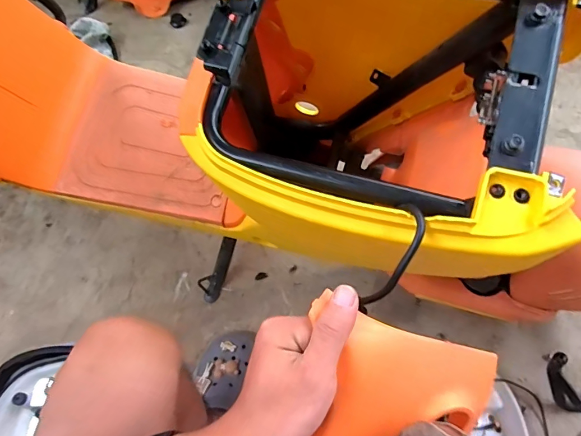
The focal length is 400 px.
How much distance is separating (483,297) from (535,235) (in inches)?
13.99

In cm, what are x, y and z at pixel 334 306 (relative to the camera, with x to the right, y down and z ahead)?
(2.9, 5.7, 25.7)

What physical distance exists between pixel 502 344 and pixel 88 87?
0.875 m

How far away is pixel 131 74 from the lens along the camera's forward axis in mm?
700

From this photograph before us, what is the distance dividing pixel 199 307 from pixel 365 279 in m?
0.344

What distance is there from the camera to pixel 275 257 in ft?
2.776

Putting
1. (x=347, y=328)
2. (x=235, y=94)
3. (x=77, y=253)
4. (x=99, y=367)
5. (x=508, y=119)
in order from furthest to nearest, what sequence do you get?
(x=77, y=253)
(x=235, y=94)
(x=99, y=367)
(x=508, y=119)
(x=347, y=328)

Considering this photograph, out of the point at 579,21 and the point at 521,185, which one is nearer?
the point at 521,185

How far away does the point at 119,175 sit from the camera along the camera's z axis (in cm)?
70.8

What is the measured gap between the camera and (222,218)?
0.648m

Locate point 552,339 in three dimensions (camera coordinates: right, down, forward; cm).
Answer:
(48.1, 22.3, 72.0)

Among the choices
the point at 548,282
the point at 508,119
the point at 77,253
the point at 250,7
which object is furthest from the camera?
the point at 77,253

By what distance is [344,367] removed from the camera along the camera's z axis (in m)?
0.260

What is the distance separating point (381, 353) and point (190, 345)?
0.577 m

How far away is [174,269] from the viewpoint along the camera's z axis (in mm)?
847

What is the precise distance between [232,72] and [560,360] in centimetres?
60.5

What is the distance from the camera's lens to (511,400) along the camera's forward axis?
64.1cm

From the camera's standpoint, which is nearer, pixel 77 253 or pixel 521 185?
pixel 521 185

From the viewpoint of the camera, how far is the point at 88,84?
705 mm

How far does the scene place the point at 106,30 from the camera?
120.7 cm

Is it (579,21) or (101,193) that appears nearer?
(579,21)

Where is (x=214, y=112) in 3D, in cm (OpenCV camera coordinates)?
(-6.6, -9.2, 34.9)

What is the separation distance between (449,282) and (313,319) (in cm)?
40.2
